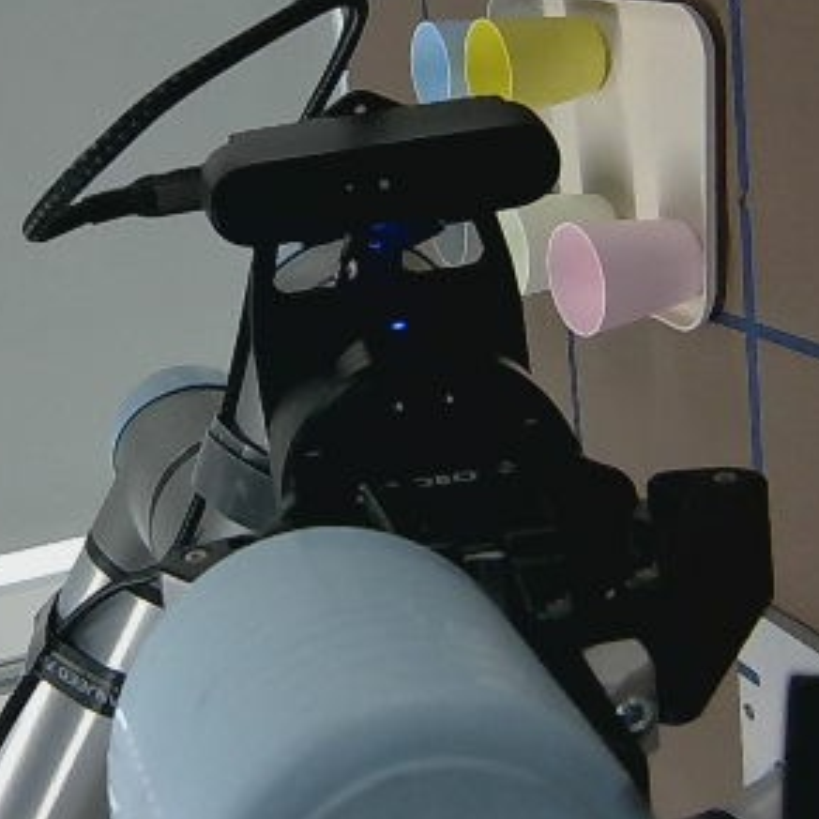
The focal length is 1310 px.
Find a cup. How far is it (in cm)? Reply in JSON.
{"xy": [620, 274], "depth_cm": 84.5}
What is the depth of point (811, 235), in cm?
76.5
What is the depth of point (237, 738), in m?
0.16
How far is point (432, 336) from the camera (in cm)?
31.4
